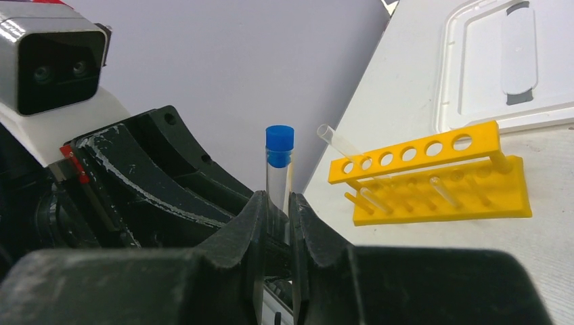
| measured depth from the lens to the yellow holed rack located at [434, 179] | 33.6 cm. |
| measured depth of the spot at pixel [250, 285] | 6.7 cm. |
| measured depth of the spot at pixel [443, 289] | 3.1 cm. |
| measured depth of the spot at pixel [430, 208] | 39.9 cm. |
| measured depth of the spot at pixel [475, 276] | 3.2 cm. |
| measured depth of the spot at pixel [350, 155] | 40.0 cm. |
